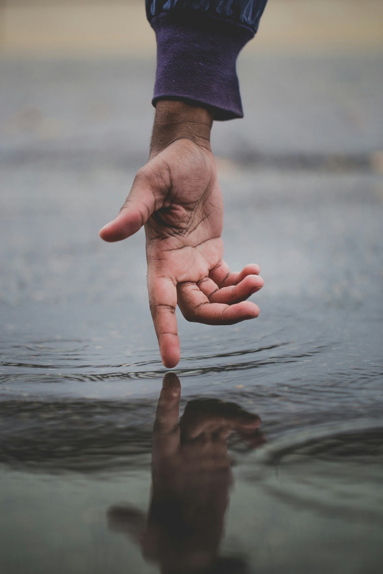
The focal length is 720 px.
**Please tell me the depth of the purple sleeve cuff near (200, 61) as seen from the camera.**
57.7 centimetres

**Please identify which of point (180, 15) and point (84, 439) is nearest the camera.**
point (84, 439)

**Give me the depth of point (189, 1).**
56.7 centimetres

